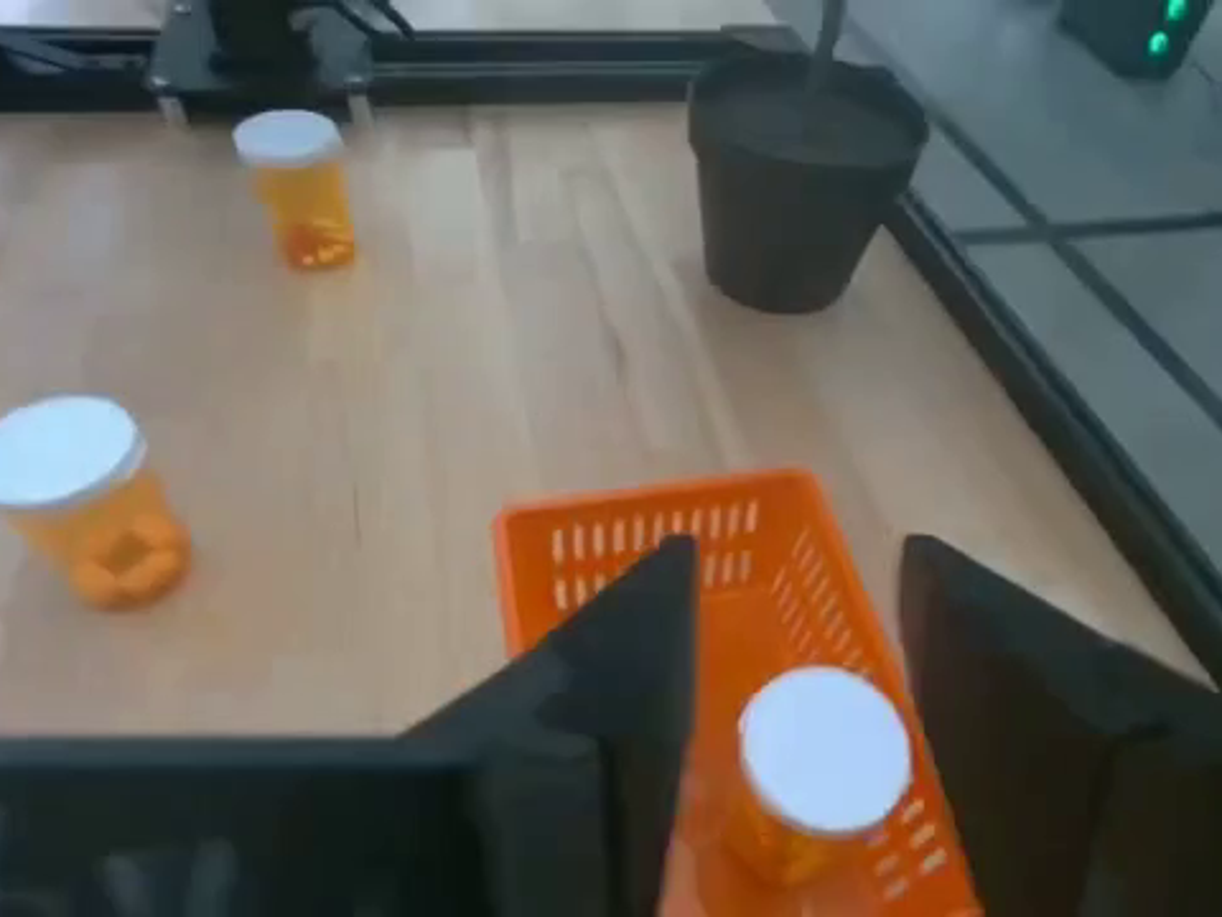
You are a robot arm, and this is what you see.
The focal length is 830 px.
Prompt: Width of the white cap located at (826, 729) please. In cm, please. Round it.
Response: Approx. 5 cm

